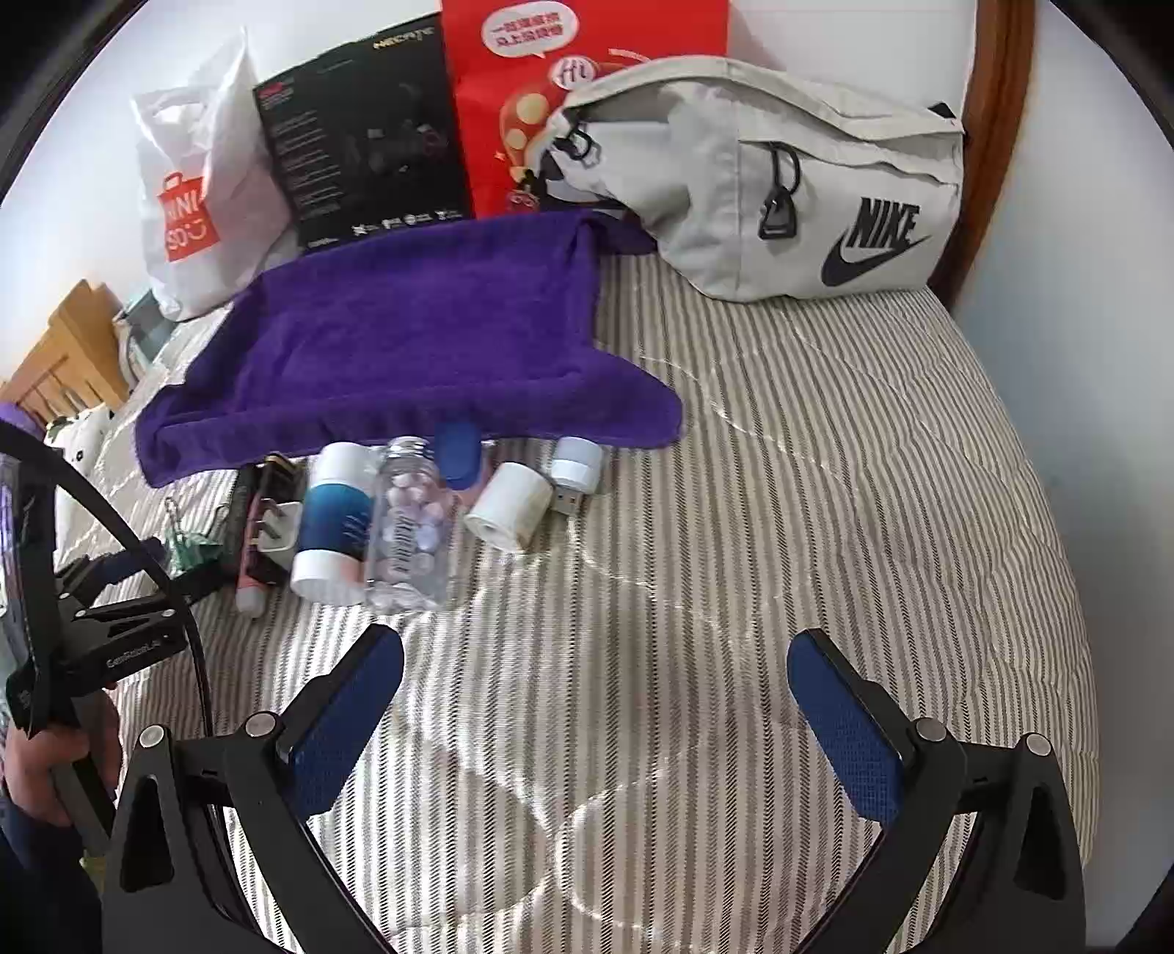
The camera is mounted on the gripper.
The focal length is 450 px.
> In this picture, how far from the camera is the white roll @ 511,505? [centimetres] Reply in plain English.
It's 18.9 cm away.
> I'm curious how wide the white roll @ 511,505 is. [centimetres] Reply in plain English.
Something like 2.8 cm.
> Work out how far the white roll @ 511,505 is from the purple towel @ 401,332. [centimetres] Reply in plain English.
About 18.6 cm.
> I'd like the distance from the camera to the purple towel @ 401,332. [centimetres] Reply in plain English.
Roughly 28.5 cm from the viewpoint.
